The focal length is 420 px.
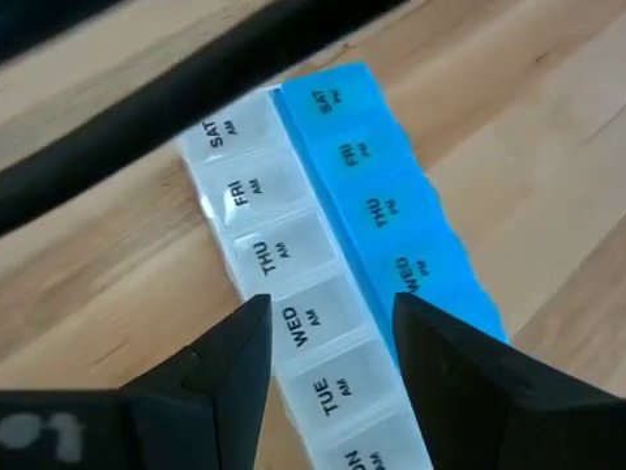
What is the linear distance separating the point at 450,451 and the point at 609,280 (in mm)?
208

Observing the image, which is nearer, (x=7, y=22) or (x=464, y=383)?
(x=464, y=383)

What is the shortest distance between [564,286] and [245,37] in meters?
0.214

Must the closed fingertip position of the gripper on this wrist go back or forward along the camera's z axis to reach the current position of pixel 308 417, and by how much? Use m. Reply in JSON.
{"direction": "forward", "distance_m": 0.060}

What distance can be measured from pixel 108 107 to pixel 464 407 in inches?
7.76

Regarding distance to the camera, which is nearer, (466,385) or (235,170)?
(466,385)

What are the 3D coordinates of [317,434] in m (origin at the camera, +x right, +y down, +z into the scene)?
(0.002, 0.080, 0.169)

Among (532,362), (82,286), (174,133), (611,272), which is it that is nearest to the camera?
(532,362)

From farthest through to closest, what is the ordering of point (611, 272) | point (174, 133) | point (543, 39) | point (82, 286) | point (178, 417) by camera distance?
point (543, 39)
point (611, 272)
point (174, 133)
point (82, 286)
point (178, 417)

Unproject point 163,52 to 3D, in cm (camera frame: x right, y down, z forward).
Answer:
(-7.6, -9.2, 21.1)

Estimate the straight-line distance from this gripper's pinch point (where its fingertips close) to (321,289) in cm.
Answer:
7.0

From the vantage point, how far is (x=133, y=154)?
194 millimetres

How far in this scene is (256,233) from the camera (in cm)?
18.1

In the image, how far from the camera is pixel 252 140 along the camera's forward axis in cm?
19.1

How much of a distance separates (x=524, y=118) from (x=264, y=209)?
170mm

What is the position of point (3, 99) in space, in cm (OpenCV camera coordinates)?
(-14.2, -6.2, 18.7)

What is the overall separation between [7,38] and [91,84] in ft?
0.148

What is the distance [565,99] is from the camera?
0.262 meters

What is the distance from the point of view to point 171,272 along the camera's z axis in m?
0.183

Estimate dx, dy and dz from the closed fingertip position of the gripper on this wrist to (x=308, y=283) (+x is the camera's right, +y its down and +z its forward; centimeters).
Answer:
(-0.9, 0.1, 7.0)

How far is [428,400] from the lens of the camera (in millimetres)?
86

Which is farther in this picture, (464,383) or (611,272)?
(611,272)

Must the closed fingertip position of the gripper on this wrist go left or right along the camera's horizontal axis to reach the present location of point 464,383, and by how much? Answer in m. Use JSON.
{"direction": "right", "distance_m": 0.019}

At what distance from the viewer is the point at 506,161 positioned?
0.239 metres

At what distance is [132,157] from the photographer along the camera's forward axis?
0.633 ft

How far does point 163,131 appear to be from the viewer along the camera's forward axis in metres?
0.200

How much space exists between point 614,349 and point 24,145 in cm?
30.5
